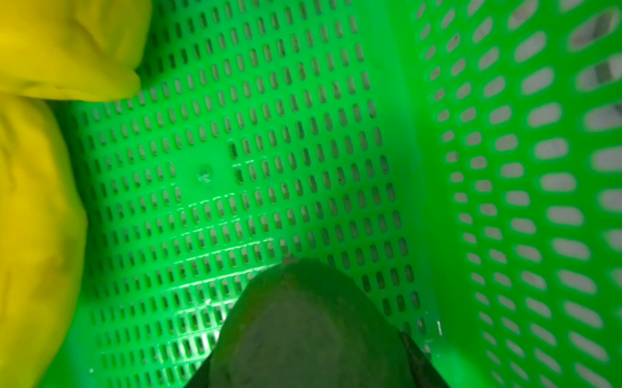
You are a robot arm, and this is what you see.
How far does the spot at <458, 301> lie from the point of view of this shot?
4.2 inches

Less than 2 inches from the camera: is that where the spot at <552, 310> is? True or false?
False

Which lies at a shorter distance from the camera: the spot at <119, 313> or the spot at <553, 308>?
The spot at <553, 308>

